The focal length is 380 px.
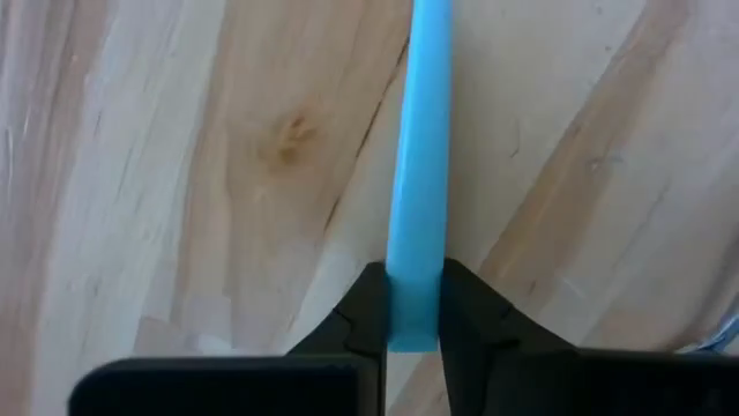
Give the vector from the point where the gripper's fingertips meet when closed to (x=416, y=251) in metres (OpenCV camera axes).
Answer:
(0.000, -0.010, -0.019)

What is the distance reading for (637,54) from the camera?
0.091m

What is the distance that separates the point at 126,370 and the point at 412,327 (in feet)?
0.218

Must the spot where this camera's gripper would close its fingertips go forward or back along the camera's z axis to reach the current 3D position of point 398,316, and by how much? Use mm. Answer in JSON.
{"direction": "back", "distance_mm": 18}

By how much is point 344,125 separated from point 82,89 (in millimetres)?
62

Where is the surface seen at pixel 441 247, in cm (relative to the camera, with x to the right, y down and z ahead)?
(1.7, 0.9, 9.1)

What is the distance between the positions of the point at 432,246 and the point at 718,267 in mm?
99

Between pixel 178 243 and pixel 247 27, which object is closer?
pixel 247 27

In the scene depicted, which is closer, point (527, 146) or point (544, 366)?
point (544, 366)

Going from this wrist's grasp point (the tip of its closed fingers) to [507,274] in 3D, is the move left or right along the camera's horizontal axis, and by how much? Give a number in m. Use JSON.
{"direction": "right", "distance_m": 0.031}

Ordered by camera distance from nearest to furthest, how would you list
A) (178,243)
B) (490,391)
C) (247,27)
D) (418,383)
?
1. (490,391)
2. (247,27)
3. (178,243)
4. (418,383)

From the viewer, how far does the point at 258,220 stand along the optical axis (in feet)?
0.338

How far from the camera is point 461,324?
0.236 feet

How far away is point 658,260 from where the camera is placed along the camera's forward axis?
0.377ft

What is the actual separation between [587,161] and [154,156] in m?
0.114

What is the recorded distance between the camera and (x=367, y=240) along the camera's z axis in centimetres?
10.7

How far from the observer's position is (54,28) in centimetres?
8.2

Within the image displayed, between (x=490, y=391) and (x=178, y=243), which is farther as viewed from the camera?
(x=178, y=243)

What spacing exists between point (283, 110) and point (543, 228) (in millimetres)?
79

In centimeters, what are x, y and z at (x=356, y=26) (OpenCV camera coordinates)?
(-0.4, -4.3, 8.5)

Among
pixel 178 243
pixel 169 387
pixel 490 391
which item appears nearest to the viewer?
pixel 169 387

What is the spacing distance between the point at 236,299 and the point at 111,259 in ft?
0.119

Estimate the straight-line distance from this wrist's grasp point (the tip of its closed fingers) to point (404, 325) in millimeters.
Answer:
21

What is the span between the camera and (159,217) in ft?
0.332

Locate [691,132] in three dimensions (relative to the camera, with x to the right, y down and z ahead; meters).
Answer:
(0.085, -0.021, 0.099)

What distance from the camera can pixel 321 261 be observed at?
109mm

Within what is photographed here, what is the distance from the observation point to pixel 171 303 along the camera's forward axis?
11.2cm
